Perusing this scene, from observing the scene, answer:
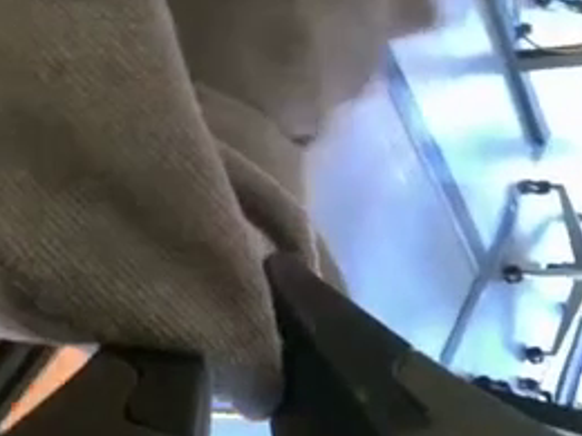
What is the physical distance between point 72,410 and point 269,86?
143mm

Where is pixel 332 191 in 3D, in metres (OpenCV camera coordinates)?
(0.105, -0.076, 2.037)

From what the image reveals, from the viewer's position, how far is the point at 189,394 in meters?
0.065

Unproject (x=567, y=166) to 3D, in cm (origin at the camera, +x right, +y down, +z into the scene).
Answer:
(112.0, -21.9, 320.9)

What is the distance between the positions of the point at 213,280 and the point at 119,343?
0.053 ft

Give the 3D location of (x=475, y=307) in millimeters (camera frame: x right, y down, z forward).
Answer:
(630, 309, 2700)

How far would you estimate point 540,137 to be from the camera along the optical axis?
3.023 m

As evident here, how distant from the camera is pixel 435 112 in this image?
241.4 centimetres

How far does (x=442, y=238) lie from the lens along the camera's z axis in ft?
8.241

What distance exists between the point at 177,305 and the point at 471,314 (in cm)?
268.6

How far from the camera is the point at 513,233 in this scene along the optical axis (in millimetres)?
2898

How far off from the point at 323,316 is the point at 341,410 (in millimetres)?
13

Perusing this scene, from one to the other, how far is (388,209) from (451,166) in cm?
37.7

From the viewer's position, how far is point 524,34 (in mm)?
2782

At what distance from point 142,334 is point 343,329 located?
0.022 m

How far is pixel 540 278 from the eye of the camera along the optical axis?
302.4 centimetres

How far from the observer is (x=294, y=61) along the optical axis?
0.642 feet

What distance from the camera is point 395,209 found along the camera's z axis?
2.281m
